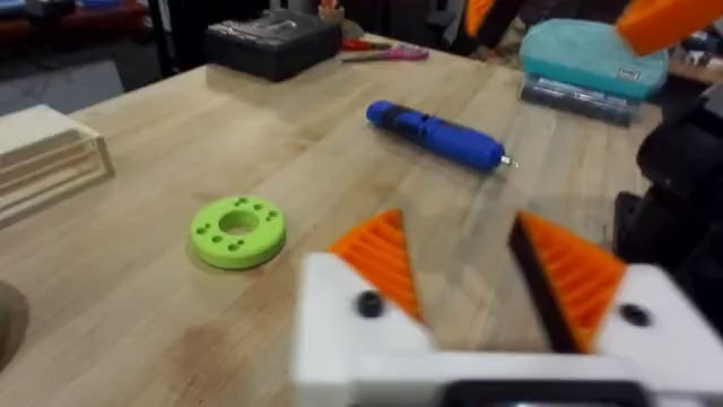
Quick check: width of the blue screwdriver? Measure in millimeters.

47 mm

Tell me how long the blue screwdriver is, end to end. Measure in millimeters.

216 mm

